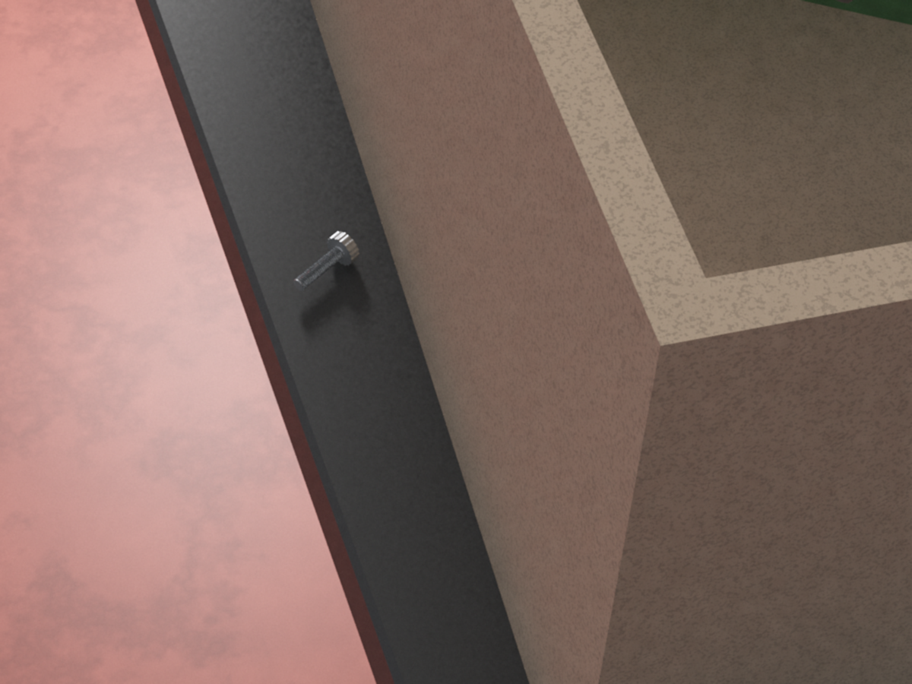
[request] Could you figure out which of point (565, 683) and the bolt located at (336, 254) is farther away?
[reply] The bolt located at (336, 254).
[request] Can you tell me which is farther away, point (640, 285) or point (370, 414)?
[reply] The more distant is point (370, 414).
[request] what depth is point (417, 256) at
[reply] About 48.1 centimetres from the camera.
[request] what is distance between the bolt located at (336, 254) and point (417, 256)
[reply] Roughly 4.0 centimetres in a straight line.
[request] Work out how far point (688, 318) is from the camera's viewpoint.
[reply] About 28.6 centimetres from the camera.
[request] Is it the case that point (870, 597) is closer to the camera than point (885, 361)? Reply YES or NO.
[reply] NO
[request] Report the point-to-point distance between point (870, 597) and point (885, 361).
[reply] Close to 8.2 centimetres.
